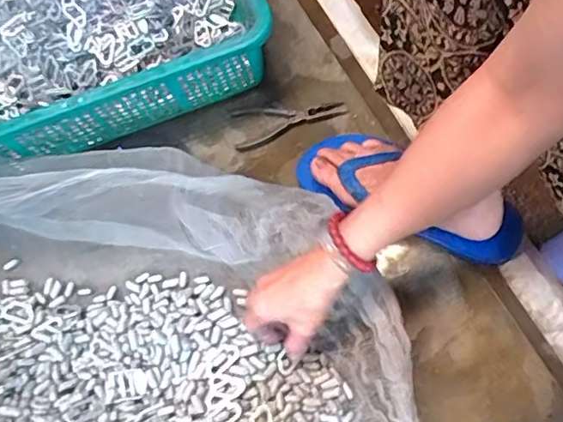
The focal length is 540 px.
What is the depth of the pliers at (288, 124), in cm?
70.2
